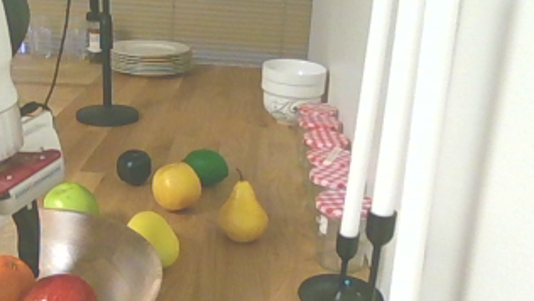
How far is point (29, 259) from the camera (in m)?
0.709
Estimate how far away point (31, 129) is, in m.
0.665
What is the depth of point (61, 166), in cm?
71.5
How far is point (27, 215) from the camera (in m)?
0.693
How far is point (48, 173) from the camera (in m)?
0.697
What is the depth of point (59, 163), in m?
0.711
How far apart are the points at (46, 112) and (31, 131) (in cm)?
4.1
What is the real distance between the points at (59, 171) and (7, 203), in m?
0.078
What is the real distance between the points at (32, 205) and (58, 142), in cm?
7.1
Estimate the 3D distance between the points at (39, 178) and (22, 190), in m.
0.025
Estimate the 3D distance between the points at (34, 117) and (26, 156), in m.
0.044
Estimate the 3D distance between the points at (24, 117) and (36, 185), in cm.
7.1
